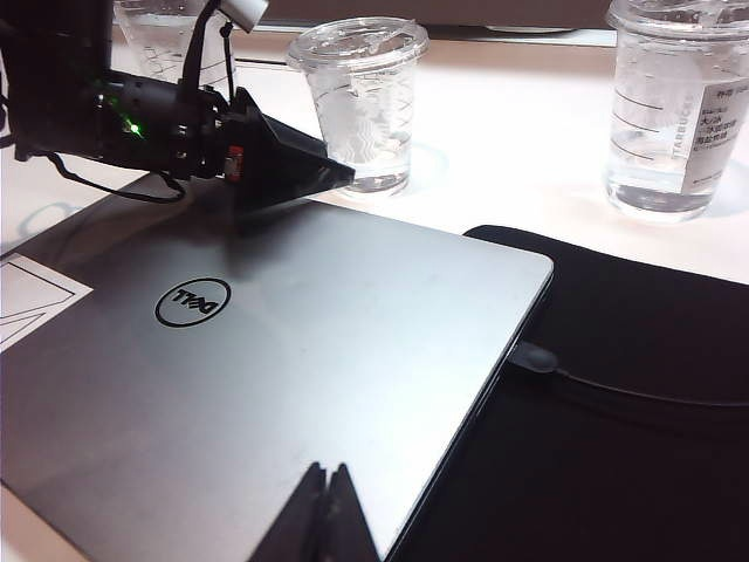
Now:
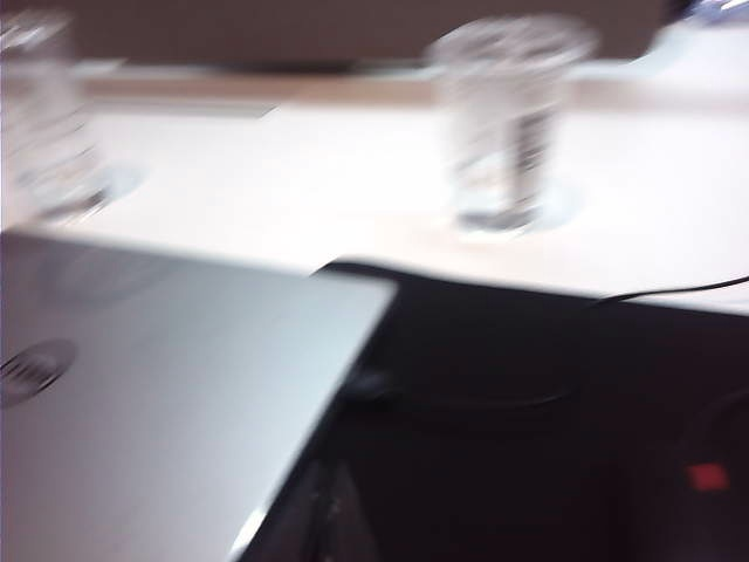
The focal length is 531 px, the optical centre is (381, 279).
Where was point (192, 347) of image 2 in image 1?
[343, 297]
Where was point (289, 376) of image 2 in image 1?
[444, 340]
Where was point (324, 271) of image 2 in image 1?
[470, 236]
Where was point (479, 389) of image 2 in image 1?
[652, 382]
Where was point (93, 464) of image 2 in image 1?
[252, 399]
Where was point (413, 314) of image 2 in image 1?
[572, 291]
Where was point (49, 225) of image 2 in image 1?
hidden
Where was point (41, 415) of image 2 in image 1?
[202, 345]
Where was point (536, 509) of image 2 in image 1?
[723, 522]
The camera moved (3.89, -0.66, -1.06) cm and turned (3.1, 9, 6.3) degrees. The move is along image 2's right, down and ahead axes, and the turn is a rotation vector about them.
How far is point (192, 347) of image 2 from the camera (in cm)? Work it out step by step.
Same point in image 1: (343, 297)
Lens distortion: small
With the camera's turn undone = (343, 297) rotated by (-3.1, -9, -6.3) degrees = (261, 335)
Shift in x = 261 - 192 = 69 px
Pixels from centre = 261 - 381 = -120 px
Depth = (focal length * move right - pixels from centre * move ahead) / shift = (531 * 3.89 - (-120) * (-1.06)) / 69 = (2065.59 - 127.2) / 69 = 1938.39 / 69 = 28.1 cm
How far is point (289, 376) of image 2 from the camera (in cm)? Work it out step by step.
Same point in image 1: (444, 340)
Lens distortion: small
With the camera's turn undone = (444, 340) rotated by (-3.1, -9, -6.3) degrees = (368, 366)
Shift in x = 368 - 289 = 79 px
Pixels from centre = 368 - 381 = -13 px
Depth = (focal length * move right - pixels from centre * move ahead) / shift = (531 * 3.89 - (-13) * (-1.06)) / 79 = (2065.59 - 13.78) / 79 = 2051.81 / 79 = 26.0 cm
